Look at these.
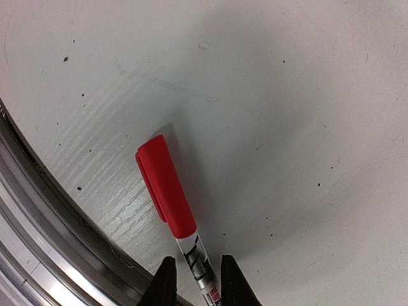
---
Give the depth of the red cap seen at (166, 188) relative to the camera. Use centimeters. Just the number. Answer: 8.3
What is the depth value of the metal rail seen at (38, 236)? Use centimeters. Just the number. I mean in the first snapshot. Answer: 8.8
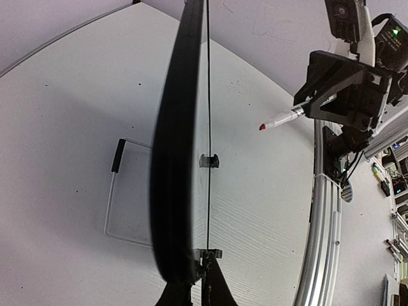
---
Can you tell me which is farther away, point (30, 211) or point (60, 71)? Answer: point (60, 71)
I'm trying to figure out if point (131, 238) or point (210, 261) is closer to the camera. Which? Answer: point (210, 261)
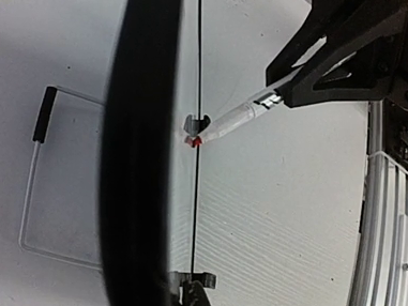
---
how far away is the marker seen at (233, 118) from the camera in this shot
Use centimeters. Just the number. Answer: 17.3
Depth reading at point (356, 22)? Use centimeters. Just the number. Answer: 16.9
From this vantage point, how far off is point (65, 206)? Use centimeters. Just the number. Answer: 29.6
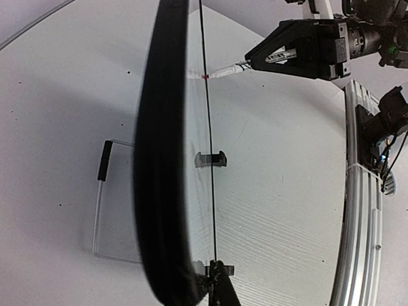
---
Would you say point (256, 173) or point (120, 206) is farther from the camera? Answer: point (256, 173)
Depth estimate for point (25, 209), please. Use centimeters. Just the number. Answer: 26.0
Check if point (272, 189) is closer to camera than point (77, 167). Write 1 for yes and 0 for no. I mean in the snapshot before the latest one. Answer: 0
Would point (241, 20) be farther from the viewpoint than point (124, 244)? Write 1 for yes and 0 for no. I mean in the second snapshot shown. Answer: 1
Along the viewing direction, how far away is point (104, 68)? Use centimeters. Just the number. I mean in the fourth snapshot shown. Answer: 39.9
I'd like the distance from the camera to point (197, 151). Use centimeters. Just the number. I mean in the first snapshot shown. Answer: 9.2
